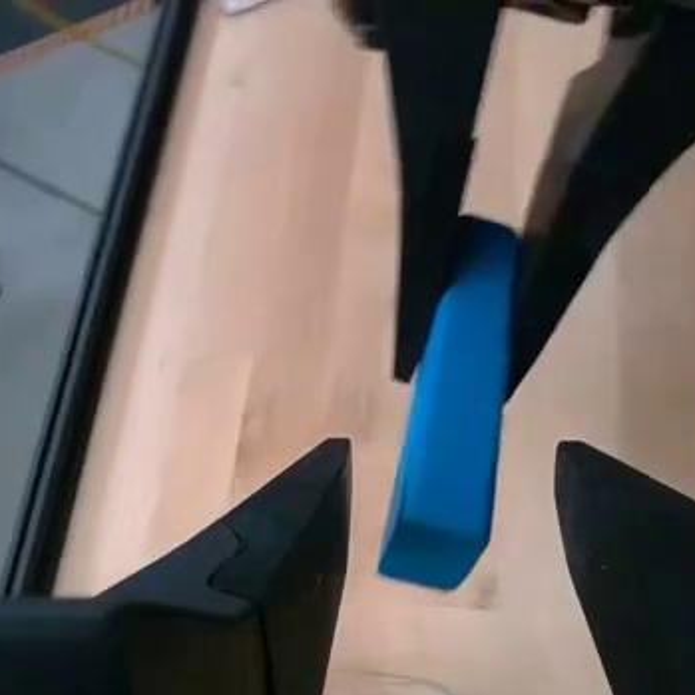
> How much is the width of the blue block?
In reality, the blue block is 1.4 cm wide.
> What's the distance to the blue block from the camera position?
The range from the camera to the blue block is 9.6 cm.
